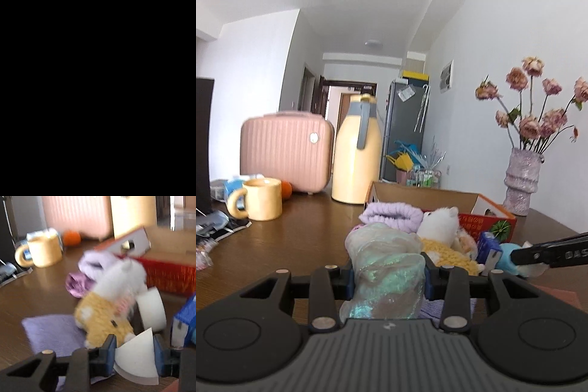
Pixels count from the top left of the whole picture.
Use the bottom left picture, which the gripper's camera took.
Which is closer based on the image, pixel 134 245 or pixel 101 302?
pixel 101 302

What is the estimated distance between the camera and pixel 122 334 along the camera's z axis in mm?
222

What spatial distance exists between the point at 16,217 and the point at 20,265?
170.71 inches

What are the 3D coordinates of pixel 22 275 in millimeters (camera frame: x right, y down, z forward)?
(-223, -53, 558)

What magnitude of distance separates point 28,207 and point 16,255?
3.885 metres

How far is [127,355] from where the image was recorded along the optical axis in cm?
14.2

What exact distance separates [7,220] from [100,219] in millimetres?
332

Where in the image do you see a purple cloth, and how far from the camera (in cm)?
(51,335), 25.6 cm

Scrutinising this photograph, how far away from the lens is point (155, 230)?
1.737 feet

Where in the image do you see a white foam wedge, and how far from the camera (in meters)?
(138, 359), 0.137 meters

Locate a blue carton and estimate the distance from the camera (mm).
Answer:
[190, 318], 215 mm

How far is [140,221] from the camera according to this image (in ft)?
1.797

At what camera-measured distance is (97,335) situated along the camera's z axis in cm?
23.1

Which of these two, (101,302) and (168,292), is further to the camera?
(168,292)

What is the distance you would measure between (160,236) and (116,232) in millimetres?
148

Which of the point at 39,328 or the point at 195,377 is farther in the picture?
the point at 39,328

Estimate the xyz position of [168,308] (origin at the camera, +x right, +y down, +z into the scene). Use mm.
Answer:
(118, 25, 319)

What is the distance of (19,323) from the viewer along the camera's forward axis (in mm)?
359

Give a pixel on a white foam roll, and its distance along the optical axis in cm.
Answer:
[153,310], 24.7 cm

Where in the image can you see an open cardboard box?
(187, 273)

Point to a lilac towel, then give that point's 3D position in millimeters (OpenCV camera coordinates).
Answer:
(94, 262), at (-7, -55, 347)

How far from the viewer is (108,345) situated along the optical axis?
0.125m

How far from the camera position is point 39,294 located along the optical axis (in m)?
0.443
